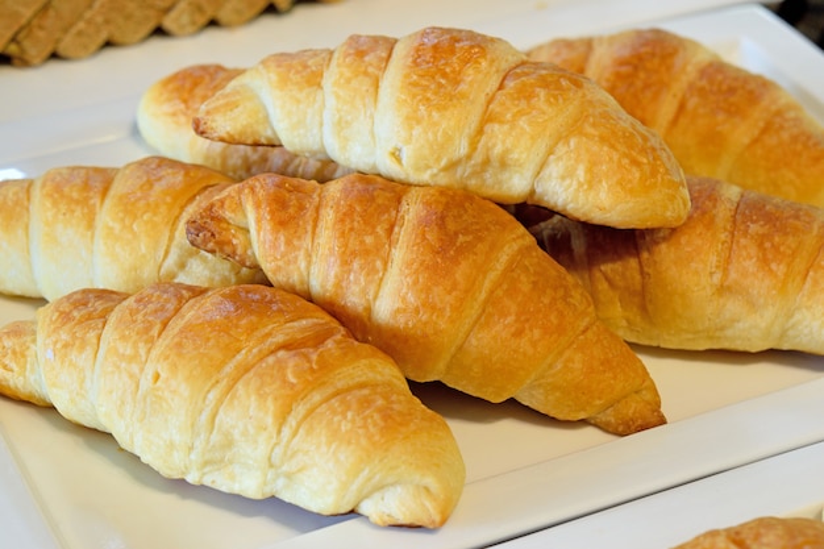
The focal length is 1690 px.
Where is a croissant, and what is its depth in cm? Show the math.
Location: (456, 123)
Edge pixels: (219, 91), (681, 170)
Size in the image = √((681 − 219)² + (170 − 91)²) = 469 px
Real size ≈ 13.0 cm
Depth = focal length × real size / size in the image = 1690 × 13.0 / 469 = 46.8 cm
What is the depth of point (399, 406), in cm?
43.1
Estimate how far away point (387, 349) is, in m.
0.454
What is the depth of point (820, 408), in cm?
46.1
